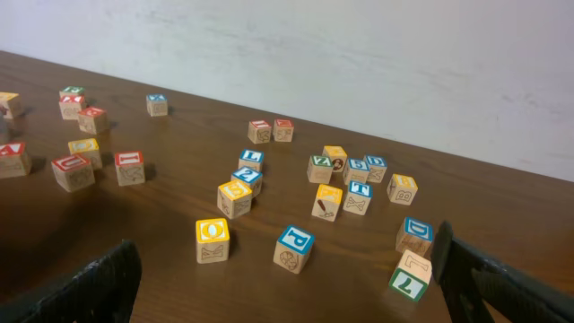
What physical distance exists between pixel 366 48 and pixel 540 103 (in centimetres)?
33.0

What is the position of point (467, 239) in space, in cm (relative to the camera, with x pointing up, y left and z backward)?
(-10.4, -24.2, -38.1)

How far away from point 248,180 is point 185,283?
0.135m

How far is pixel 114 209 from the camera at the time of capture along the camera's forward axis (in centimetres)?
32.2

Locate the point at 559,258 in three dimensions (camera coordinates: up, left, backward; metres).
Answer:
(-0.129, -0.361, -0.379)

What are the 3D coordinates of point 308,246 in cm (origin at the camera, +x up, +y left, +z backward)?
(-8.2, -2.3, -27.9)

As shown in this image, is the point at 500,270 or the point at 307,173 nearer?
the point at 500,270

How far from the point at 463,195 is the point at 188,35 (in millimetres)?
588

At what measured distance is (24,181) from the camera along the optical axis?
13.28 inches

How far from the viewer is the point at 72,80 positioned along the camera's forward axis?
1.996 feet

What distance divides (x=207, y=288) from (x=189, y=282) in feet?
0.058

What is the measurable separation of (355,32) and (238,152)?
303 mm

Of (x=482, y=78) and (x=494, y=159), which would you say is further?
(x=494, y=159)

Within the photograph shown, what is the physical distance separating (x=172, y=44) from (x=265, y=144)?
12.19 inches

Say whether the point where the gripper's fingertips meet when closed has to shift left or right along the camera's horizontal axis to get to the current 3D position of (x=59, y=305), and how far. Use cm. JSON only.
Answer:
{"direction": "left", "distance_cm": 4.7}

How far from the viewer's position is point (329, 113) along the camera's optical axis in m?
0.610

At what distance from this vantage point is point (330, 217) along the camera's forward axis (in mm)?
362

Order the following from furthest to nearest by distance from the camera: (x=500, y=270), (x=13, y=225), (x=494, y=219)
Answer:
(x=494, y=219), (x=13, y=225), (x=500, y=270)

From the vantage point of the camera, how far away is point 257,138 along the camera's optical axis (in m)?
0.495

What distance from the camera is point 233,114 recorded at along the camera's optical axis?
1.924ft

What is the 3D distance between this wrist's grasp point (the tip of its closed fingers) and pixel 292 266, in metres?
0.204

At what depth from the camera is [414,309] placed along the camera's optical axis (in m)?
0.277

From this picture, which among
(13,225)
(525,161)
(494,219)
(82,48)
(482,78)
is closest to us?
(13,225)

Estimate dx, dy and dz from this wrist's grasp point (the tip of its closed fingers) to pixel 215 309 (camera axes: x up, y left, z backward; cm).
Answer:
(-9.2, 5.8, -15.0)

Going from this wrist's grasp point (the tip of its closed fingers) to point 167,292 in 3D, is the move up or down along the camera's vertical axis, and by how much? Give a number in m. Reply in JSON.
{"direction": "down", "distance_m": 0.080}

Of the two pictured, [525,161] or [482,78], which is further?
[525,161]

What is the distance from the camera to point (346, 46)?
0.539m
